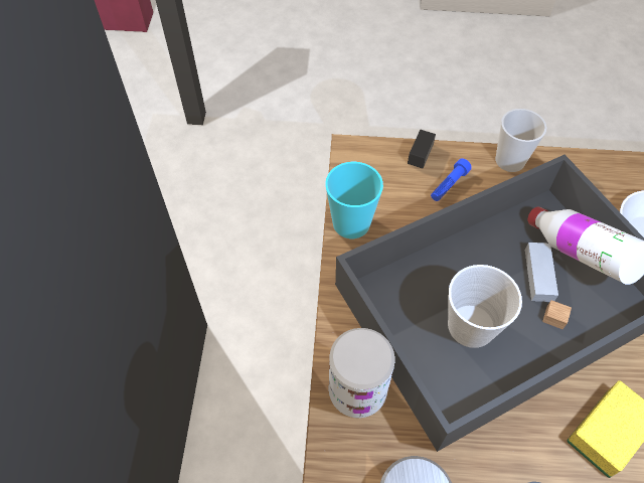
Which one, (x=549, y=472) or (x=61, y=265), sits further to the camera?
(x=61, y=265)

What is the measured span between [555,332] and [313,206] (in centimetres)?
117.7

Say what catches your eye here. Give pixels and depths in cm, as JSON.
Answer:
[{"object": "can", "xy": [360, 371], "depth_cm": 70.3}, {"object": "block", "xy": [421, 149], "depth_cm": 98.9}, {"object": "cup", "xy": [521, 128], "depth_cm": 98.4}]

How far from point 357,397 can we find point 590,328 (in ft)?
1.152

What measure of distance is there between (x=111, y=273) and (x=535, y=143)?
677 millimetres

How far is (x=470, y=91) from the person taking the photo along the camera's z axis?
2222 mm

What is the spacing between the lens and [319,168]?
203.1 cm

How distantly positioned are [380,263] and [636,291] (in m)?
0.360

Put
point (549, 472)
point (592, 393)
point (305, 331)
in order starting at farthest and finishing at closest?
point (305, 331)
point (592, 393)
point (549, 472)

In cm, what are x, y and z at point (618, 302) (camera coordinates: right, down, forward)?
(41.1, 8.4, 86.9)

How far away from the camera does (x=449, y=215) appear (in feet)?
2.869

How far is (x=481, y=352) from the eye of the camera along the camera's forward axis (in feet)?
2.721

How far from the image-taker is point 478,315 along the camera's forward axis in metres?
0.854

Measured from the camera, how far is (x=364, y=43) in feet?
7.726

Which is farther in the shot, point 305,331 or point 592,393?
point 305,331

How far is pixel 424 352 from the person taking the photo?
829 mm

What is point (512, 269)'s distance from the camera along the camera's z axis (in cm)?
89.8

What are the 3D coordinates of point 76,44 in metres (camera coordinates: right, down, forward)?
(-0.316, -0.254, 0.826)
